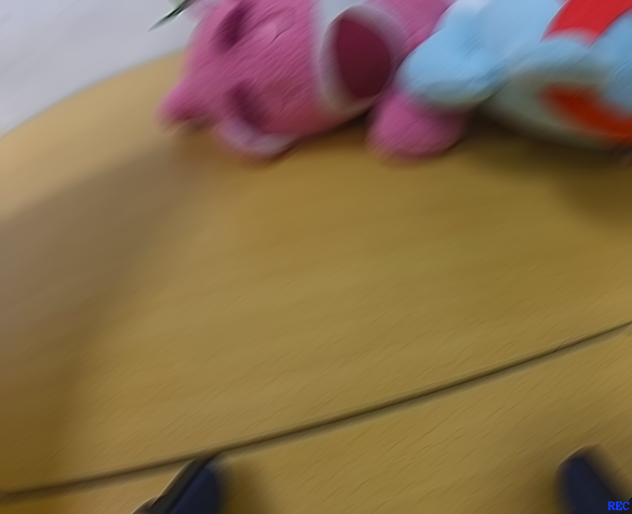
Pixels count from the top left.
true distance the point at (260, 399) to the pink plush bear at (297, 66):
16 cm
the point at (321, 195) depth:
21 cm
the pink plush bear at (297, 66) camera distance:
19 cm
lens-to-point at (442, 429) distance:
11 cm
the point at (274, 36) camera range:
19 cm
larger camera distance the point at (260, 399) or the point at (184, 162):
the point at (184, 162)
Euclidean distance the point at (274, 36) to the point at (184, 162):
11 cm
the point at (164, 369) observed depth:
14 cm
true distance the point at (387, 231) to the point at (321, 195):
5 cm
